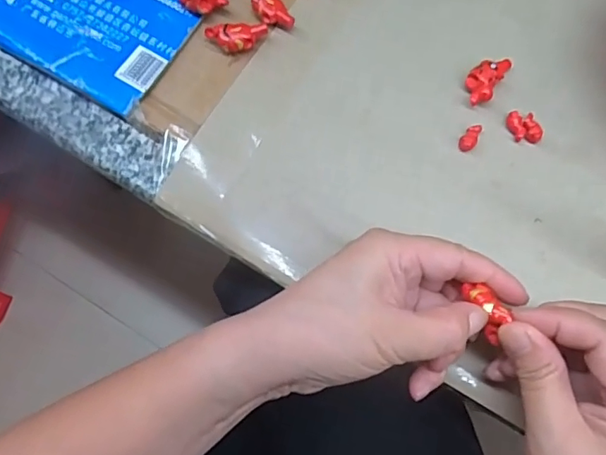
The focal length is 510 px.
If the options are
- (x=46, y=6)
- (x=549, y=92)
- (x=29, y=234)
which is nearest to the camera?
(x=549, y=92)

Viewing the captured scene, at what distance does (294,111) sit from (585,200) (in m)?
0.178

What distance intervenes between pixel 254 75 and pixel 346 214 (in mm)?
109

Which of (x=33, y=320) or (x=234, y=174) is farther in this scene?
(x=33, y=320)

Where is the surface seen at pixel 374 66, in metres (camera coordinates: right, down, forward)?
(0.046, -0.101, 0.324)

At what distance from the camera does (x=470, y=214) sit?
293mm

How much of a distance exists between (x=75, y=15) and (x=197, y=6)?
0.084 meters

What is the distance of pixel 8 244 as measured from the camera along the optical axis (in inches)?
40.76

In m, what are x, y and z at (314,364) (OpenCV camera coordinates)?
(0.005, 0.060, 0.227)

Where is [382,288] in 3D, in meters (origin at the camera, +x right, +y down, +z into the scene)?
(0.036, 0.028, 0.232)

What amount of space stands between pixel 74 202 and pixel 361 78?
900mm

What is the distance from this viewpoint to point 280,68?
328 mm

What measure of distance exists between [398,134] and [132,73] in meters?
0.171

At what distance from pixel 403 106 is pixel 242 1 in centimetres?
13.3

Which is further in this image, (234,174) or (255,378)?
(234,174)

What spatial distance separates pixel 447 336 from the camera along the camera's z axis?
21.8 cm

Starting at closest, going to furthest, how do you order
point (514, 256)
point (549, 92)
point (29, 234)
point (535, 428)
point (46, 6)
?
1. point (535, 428)
2. point (514, 256)
3. point (549, 92)
4. point (46, 6)
5. point (29, 234)

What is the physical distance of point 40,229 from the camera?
3.464 ft

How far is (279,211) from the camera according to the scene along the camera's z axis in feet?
0.990

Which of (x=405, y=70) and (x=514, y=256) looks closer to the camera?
(x=514, y=256)

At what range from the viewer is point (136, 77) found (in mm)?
326

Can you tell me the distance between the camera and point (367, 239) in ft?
0.794

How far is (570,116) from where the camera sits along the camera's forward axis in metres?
0.309
